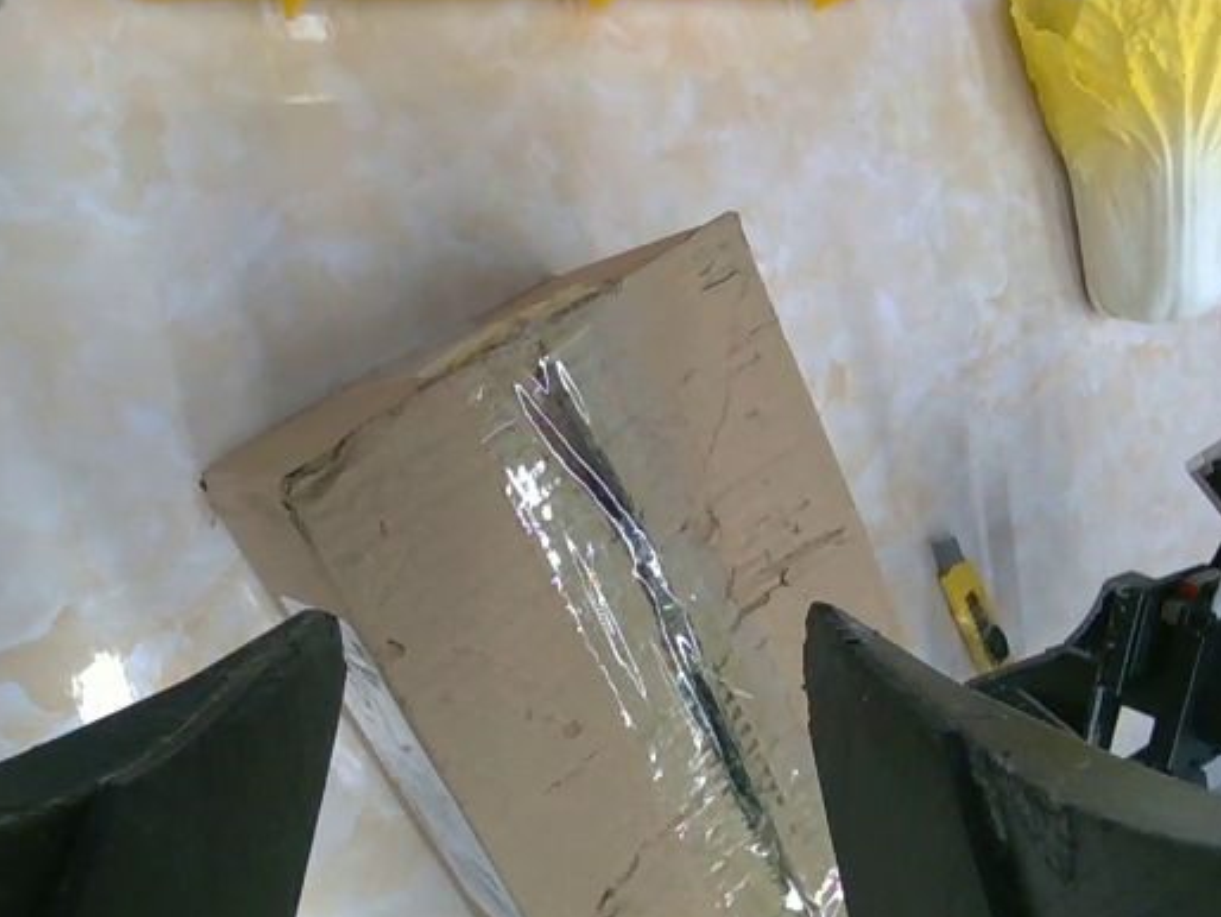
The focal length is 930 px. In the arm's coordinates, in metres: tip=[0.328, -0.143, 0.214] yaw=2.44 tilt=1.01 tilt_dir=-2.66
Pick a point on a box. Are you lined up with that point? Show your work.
Box: at (576, 523)
Going straight down, the gripper lands at: (381, 600)
Offset right in the picture ~ 0.058 m
Offset up in the picture ~ 0.019 m
Picture right, in the arm's axes = (cos(yaw), sin(yaw)) = (cos(2.44), sin(2.44)) = (-0.764, 0.645)
Picture up, in the arm's axes = (-sin(yaw), cos(yaw)) = (-0.645, -0.764)
Move = offset right * picture right + offset up * picture up = 0.058 * (-0.764, 0.645) + 0.019 * (-0.645, -0.764) = (-0.057, 0.023) m
New position = tip + move = (0.328, -0.143) + (-0.057, 0.023) = (0.271, -0.120) m
Length of the move = sqrt((-0.057)**2 + 0.023**2) = 0.061 m
Lined up (within 0.02 m)? 0.061 >= 0.02, so no
